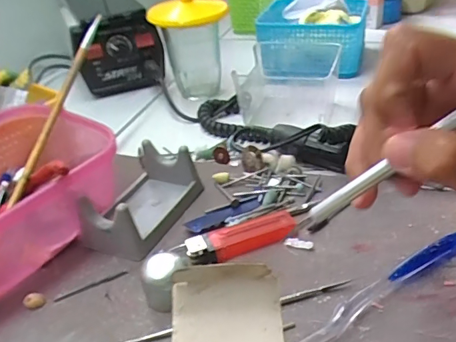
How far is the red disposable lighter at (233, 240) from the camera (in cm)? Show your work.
Opposite edges: (186, 256), (296, 221)
Actual size across the line of sight ≈ 8.3 cm
Apparent size = √((296 − 186)² + (256 − 221)²) = 115 px
Focal length ≈ 450 px
Distance from the camera = focal length × actual size ÷ apparent size = 450 × 8.3 ÷ 115 = 32.5 cm
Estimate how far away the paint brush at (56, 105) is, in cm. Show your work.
Opposite edges: (99, 14), (9, 208)
Actual size across the line of sight ≈ 17.1 cm
Apparent size = √((99 − 9)² + (208 − 14)²) = 214 px
Distance from the camera = focal length × actual size ÷ apparent size = 450 × 17.1 ÷ 214 = 36.0 cm
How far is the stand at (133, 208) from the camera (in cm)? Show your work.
Opposite edges: (86, 247), (190, 153)
Actual size across the line of sight ≈ 10.8 cm
Apparent size = √((190 − 86)² + (247 − 153)²) = 140 px
Distance from the camera = focal length × actual size ÷ apparent size = 450 × 10.8 ÷ 140 = 34.7 cm
